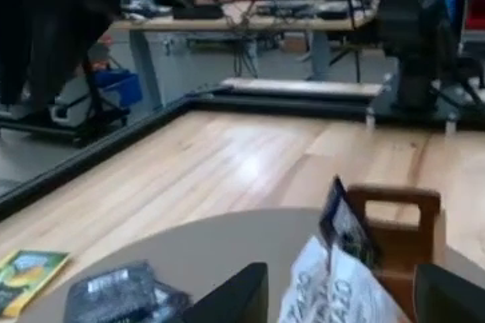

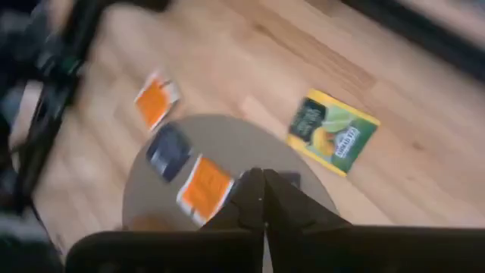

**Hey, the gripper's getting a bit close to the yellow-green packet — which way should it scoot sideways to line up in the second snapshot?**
Right.

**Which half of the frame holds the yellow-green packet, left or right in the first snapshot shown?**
Left.

